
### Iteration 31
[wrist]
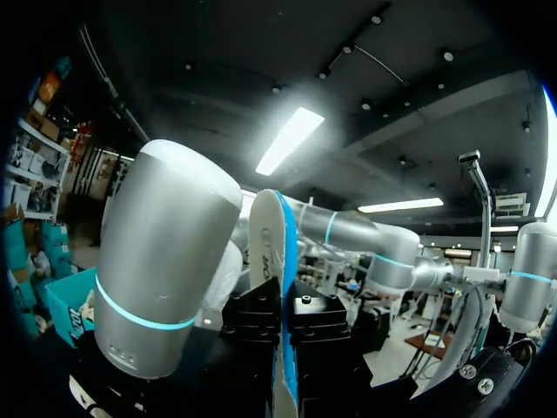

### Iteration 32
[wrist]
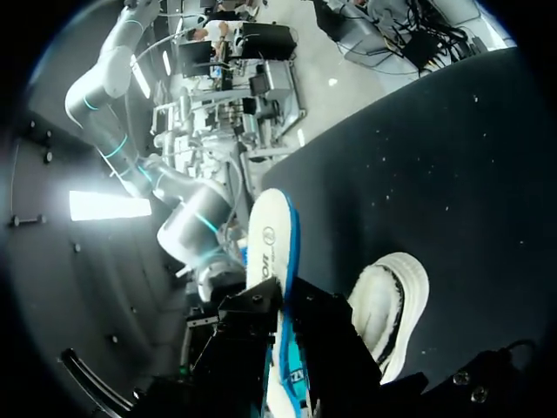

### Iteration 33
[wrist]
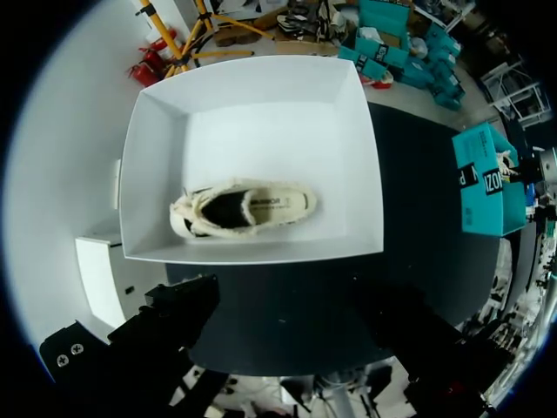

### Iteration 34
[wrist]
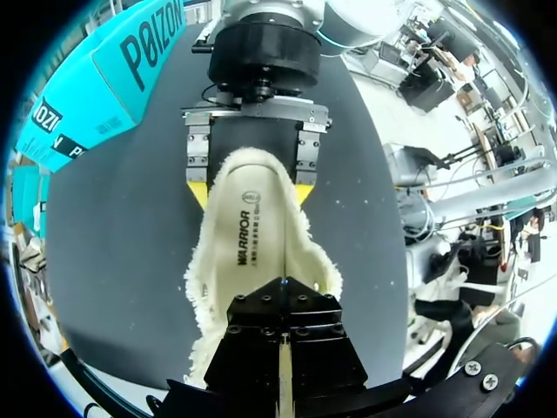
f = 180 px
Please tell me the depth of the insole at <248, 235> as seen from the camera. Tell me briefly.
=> Around 0.17 m.
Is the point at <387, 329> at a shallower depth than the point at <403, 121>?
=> Yes
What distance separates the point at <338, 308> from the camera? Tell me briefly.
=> It's about 0.07 m away.
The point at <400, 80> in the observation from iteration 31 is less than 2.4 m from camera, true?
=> Yes
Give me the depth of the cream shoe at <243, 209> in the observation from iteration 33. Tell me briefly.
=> Approximately 0.26 m.
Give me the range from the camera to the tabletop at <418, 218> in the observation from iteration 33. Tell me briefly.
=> 0.34 m from the camera.
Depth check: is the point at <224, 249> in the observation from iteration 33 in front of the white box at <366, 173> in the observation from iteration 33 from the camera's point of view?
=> No
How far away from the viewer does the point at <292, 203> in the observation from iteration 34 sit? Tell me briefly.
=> About 0.15 m from the camera.
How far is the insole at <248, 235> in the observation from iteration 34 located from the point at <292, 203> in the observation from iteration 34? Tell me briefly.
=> The distance is about 0.05 m.
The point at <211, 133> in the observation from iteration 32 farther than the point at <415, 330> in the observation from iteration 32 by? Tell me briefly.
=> 2.99 m, approximately.
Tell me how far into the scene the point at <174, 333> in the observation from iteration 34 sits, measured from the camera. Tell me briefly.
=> Roughly 0.15 m.
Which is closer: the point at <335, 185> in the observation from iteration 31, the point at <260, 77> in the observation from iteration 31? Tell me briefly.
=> The point at <260, 77> in the observation from iteration 31.
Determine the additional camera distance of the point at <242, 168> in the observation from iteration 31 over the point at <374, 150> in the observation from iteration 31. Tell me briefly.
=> I'd say 1.95 m.
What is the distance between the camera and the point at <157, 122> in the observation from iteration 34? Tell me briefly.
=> 0.19 m from the camera.
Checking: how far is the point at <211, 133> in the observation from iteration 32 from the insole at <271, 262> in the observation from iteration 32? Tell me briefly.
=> 3.67 m
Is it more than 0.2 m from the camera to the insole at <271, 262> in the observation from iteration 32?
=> No
